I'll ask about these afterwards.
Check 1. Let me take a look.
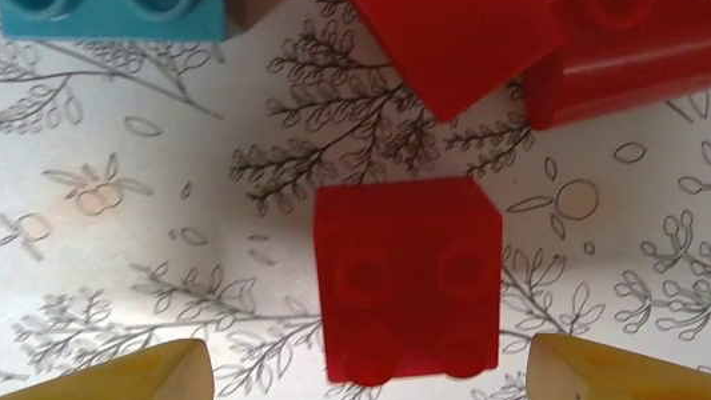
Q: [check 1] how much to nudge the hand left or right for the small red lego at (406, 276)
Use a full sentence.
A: For the fingers to line up with the small red lego at (406, 276), the hand should shift 0.6 cm right.
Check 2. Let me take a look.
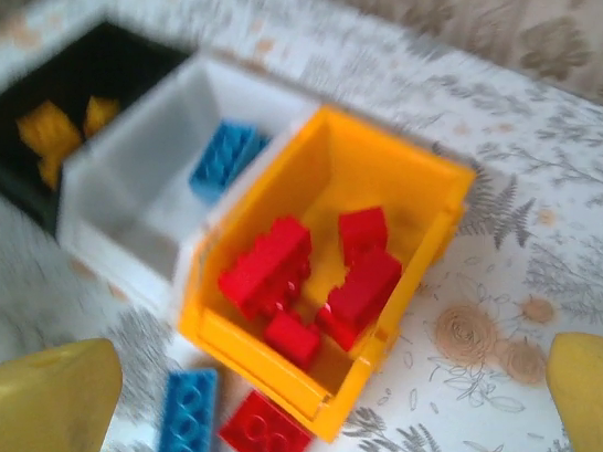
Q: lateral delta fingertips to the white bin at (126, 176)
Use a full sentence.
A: To line the gripper up with the white bin at (126, 176), it needs to move 15.6 cm left.
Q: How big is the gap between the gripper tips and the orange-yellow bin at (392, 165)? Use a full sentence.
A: The separation between the fingertips and the orange-yellow bin at (392, 165) measures 22.2 cm.
